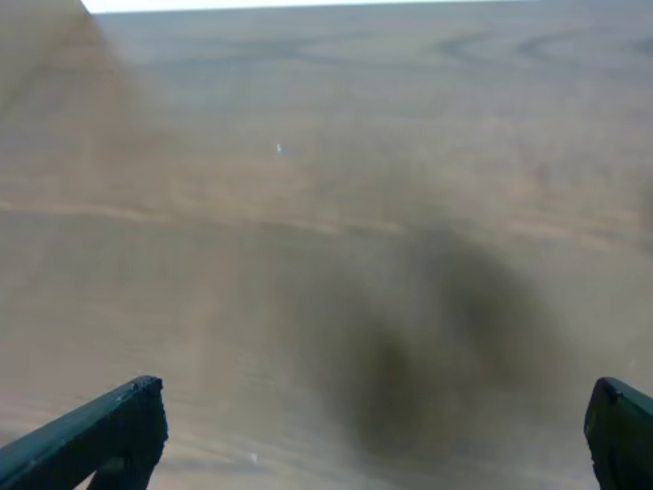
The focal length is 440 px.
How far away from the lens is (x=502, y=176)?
365 millimetres

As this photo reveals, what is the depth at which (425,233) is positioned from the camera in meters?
0.350

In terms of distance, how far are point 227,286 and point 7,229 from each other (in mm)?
245

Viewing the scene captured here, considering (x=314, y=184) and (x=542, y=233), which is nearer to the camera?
(x=542, y=233)

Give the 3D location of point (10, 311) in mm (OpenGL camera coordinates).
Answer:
(-262, -55, -392)

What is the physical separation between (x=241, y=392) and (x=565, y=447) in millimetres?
210

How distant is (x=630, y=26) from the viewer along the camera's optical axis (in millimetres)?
436

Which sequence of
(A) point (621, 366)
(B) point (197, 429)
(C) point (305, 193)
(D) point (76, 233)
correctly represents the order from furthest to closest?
1. (D) point (76, 233)
2. (C) point (305, 193)
3. (B) point (197, 429)
4. (A) point (621, 366)

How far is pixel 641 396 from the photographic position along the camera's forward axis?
0.077 meters

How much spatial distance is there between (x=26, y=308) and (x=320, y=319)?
0.251m

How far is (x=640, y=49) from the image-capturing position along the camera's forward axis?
16.35 inches

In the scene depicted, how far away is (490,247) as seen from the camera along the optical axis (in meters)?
0.332

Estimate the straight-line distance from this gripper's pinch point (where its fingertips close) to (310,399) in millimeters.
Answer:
216

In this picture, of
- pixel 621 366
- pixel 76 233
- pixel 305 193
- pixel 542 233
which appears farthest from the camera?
pixel 76 233

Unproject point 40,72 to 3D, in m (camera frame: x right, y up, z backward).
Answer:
(-0.363, 0.219, -0.596)

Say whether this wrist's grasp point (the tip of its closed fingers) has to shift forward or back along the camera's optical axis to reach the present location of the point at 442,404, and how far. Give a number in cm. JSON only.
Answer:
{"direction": "forward", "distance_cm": 18.3}

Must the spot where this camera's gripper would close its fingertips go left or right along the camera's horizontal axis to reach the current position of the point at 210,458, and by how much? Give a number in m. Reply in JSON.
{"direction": "left", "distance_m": 0.083}

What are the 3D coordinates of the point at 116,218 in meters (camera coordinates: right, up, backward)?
(-0.193, 0.024, -0.427)

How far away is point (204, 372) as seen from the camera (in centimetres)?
32.5

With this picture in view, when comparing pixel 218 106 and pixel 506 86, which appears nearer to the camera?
pixel 506 86

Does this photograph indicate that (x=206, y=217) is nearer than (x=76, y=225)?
Yes

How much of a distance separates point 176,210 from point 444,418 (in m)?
0.292

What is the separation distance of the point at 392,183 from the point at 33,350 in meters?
0.317

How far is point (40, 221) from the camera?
44.4 centimetres

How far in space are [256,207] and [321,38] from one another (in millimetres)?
250

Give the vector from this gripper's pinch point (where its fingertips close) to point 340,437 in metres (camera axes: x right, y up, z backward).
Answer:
(0.001, -0.089, -0.186)

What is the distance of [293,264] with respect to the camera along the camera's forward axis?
360 millimetres
